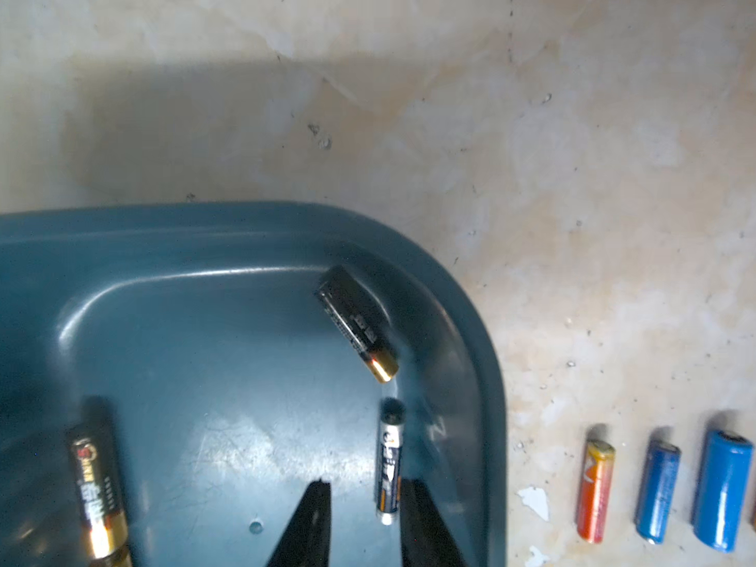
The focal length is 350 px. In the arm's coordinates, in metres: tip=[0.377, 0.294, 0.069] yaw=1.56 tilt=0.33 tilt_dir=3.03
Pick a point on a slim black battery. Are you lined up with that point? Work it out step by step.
Slim black battery: pixel (389, 465)
Spot straight below the gripper: (346, 417)
Gap right in the image ≈ 0.018 m
Gap up in the image ≈ -0.020 m
Image right, in the arm's axes = (cos(yaw), sin(yaw)) = (cos(1.56), sin(1.56)) = (0.011, 1.000)
Image up, in the arm's axes = (-sin(yaw), cos(yaw)) = (-1.000, 0.011)
Move = gap right × image right + gap up × image up = 0.018 × (0.011, 1.000) + (-0.020) × (-1.000, 0.011) = (0.020, 0.018) m
Goal = tip + move = (0.377, 0.294) + (0.020, 0.018) = (0.397, 0.312) m
Length of the move = √(0.020² + 0.018²) = 0.027 m
Lined up (within 0.02 m)? 0.027 ≥ 0.02, so no
